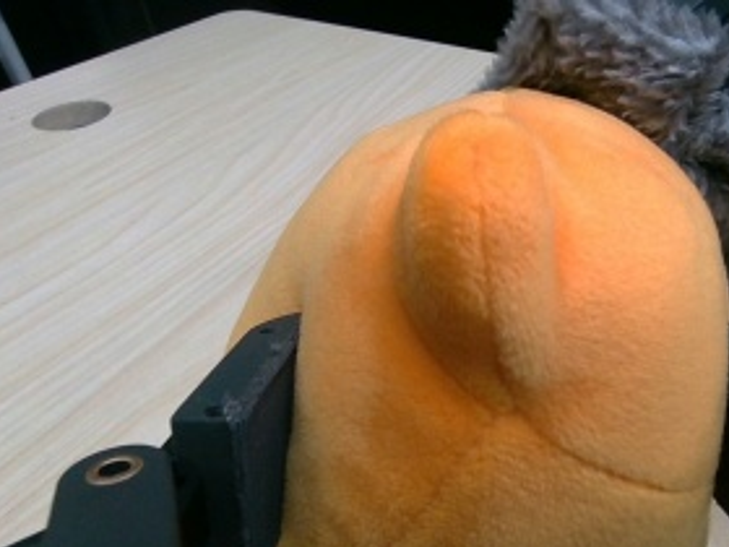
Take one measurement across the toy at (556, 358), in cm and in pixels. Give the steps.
True size ≈ 6.0 cm
Endpoints: (298, 358), (725, 358)
Apparent size = 725 - 298 = 427 px
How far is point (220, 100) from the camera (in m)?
0.404
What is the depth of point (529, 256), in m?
0.067
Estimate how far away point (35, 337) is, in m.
0.233
